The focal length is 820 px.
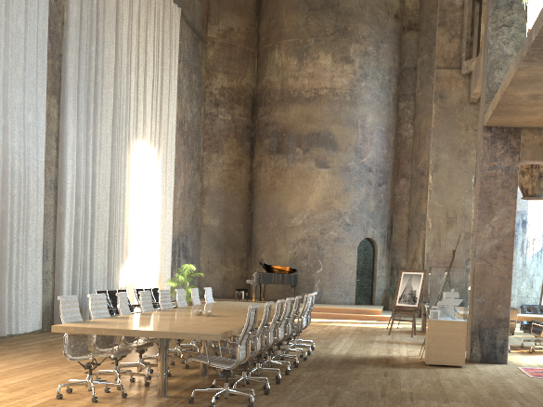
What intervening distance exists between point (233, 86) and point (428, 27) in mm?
6877

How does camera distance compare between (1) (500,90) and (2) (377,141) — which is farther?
(2) (377,141)

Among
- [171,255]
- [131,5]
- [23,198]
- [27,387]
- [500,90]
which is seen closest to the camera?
[27,387]

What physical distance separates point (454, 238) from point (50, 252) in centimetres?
965

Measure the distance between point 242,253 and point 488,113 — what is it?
17.1m

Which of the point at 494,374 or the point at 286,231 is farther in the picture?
the point at 286,231

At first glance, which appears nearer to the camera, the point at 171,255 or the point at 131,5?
the point at 131,5

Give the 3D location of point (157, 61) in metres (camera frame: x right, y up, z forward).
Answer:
(-2.95, 3.62, 22.28)

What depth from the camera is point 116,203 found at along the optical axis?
19.2 metres

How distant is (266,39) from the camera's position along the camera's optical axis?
28937 mm

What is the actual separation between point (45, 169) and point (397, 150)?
51.4ft

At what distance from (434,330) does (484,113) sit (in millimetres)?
3667

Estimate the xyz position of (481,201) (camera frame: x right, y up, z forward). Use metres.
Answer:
(3.42, 0.04, 13.29)

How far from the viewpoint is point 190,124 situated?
26522 mm

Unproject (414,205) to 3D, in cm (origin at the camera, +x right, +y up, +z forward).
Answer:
(494, -8, 2823)

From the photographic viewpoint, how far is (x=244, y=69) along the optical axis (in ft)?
95.8

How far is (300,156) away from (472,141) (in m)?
8.29

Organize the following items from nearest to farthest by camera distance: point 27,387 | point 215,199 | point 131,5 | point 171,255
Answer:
point 27,387, point 131,5, point 171,255, point 215,199

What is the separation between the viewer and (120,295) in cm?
989

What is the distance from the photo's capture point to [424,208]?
27612 millimetres

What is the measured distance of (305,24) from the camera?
27.9 meters

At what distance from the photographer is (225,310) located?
11.7 meters

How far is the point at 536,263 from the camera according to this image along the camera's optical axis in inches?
1045
